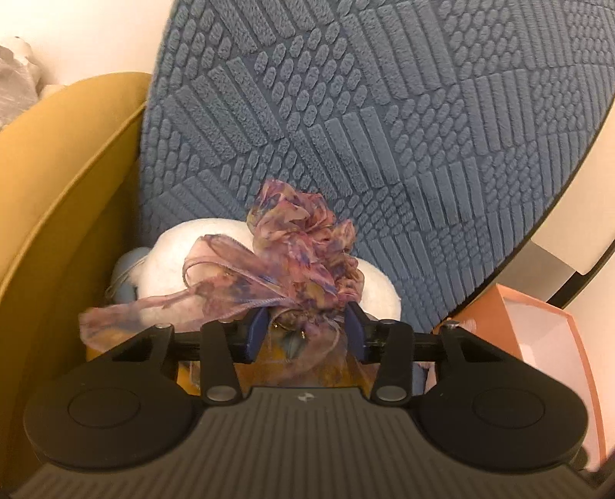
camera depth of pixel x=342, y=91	17.1 centimetres
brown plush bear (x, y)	Not in frame
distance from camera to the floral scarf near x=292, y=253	15.5 centimetres
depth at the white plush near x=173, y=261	17.7 centimetres
